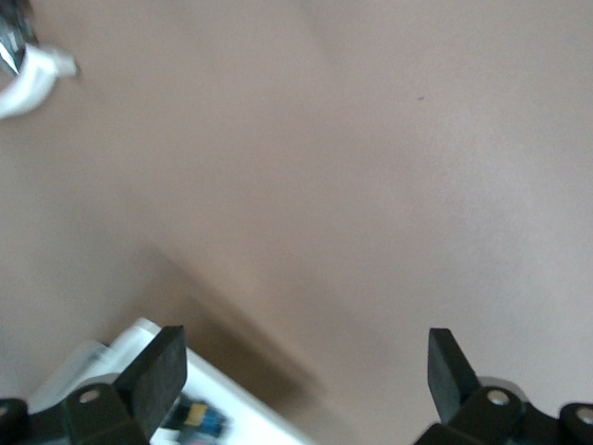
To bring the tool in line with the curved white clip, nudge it left.
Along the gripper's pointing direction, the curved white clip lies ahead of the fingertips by 199 mm.
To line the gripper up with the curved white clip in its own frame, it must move 159 mm up.
